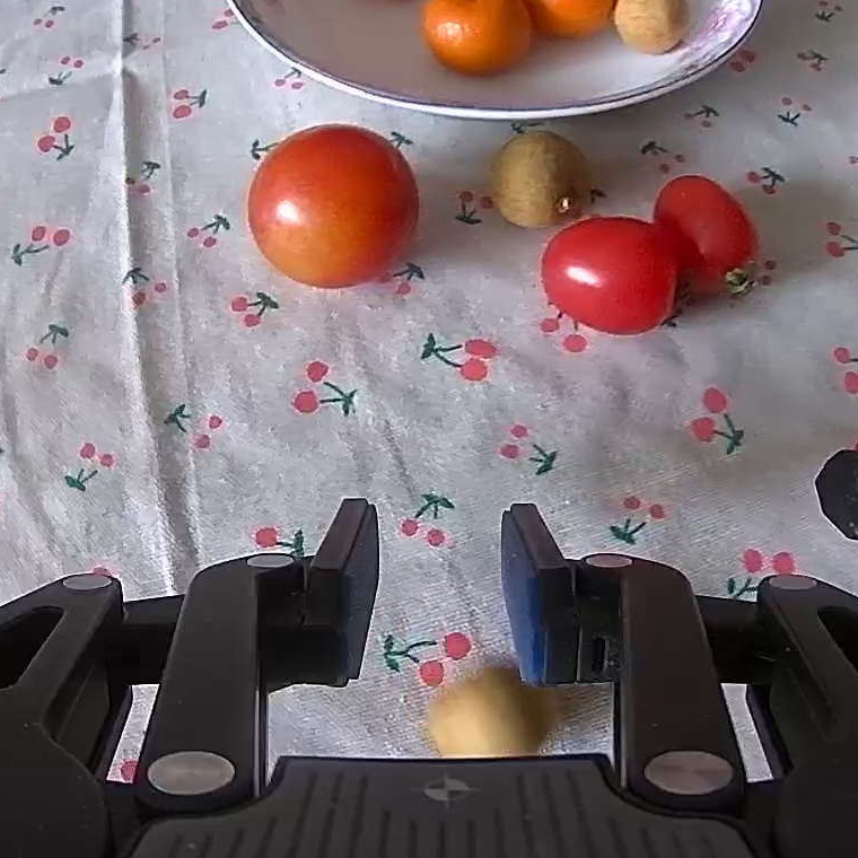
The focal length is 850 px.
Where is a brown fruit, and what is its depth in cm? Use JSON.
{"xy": [539, 176], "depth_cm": 21.9}
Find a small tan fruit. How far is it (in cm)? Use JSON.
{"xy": [487, 711], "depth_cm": 16.2}
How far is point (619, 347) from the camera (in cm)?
22.0
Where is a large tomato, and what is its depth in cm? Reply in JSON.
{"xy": [333, 203], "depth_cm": 20.0}
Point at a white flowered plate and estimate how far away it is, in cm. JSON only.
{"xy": [312, 8], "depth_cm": 26.8}
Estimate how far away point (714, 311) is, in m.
0.226
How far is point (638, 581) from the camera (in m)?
0.100
